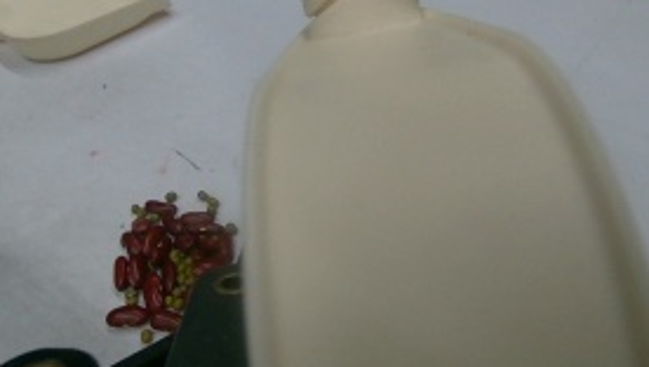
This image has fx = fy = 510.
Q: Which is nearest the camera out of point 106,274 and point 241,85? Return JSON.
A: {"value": "point 106,274"}
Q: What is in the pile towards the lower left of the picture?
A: It is a pile of dark red kidney beans mixed with small round green seeds.
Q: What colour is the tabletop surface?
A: White or pale grey
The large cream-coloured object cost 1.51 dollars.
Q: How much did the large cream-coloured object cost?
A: 1.51 dollars
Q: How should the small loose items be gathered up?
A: Scoop them up slowly and gently so they don't roll away or scatter.
